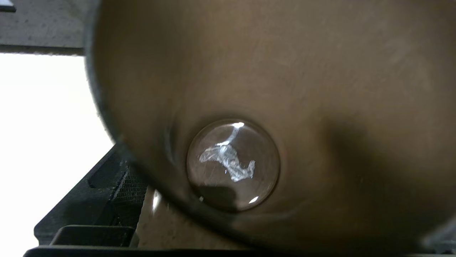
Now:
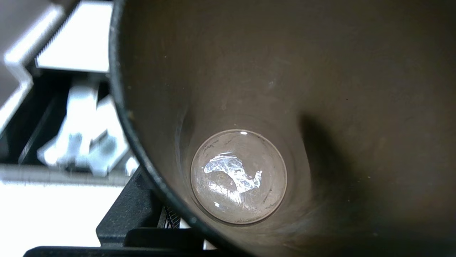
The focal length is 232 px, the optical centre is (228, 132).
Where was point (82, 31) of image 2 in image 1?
out of view
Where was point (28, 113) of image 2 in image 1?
out of view
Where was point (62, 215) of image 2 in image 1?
out of view
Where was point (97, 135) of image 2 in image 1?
out of view
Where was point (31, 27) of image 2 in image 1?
out of view
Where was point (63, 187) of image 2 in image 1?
out of view
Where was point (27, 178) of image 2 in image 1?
out of view
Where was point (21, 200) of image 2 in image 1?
out of view
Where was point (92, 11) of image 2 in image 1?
out of view
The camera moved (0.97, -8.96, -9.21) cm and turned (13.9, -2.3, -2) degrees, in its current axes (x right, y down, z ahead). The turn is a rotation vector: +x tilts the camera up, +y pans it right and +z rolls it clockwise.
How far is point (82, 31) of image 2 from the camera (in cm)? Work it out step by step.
Match in image 1: out of view, so can't triangulate
Depth by eye: about 32.5 cm
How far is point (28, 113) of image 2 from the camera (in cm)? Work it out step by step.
Match in image 1: out of view, so can't triangulate
Depth by eye: about 26.4 cm
